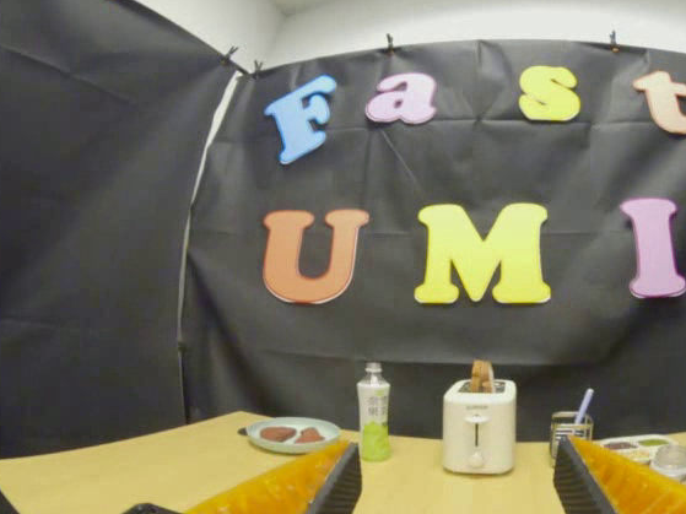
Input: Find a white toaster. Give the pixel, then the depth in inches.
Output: [479, 426], 22.1 inches
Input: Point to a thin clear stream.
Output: This image doesn't seem to have a thin clear stream in it.
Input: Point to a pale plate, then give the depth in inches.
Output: [292, 434], 29.6 inches
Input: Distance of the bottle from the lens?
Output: The bottle sits about 26.6 inches away.
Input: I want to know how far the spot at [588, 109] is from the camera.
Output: Estimated at 36.9 inches.
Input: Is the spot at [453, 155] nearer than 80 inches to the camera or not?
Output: yes
